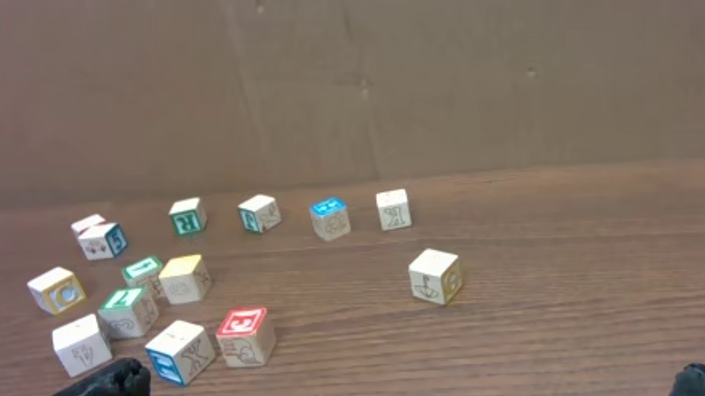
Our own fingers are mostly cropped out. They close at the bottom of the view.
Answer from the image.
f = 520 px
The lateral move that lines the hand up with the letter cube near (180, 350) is 17.1 cm to the left.
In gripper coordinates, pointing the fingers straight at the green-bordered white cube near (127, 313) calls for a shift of 24.1 cm to the left and 18.7 cm down.
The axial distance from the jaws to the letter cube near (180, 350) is 21.0 cm.
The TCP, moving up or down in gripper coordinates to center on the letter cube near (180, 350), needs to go 17.4 cm down.
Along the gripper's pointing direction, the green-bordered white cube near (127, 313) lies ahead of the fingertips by 26.8 cm.
